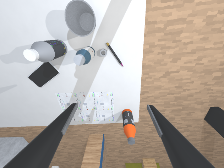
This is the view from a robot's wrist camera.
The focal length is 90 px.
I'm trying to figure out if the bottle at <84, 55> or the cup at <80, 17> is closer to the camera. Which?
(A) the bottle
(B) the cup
A

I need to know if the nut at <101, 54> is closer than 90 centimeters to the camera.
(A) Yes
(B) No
A

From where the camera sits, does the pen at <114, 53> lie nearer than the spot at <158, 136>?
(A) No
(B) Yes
B

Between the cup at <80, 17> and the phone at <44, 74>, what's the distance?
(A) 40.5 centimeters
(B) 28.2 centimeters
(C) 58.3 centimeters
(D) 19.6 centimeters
B

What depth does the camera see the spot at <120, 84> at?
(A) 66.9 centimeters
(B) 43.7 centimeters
B

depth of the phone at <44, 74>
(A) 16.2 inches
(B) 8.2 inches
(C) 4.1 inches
A

